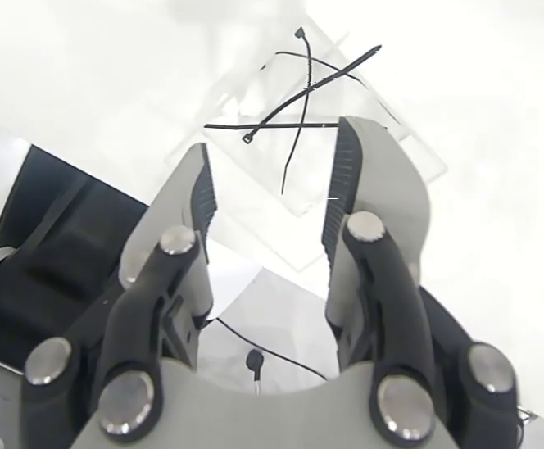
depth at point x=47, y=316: 61cm.
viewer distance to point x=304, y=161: 21cm.
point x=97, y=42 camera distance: 17cm.
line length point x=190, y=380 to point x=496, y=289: 25cm.
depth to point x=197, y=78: 18cm.
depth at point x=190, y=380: 7cm.
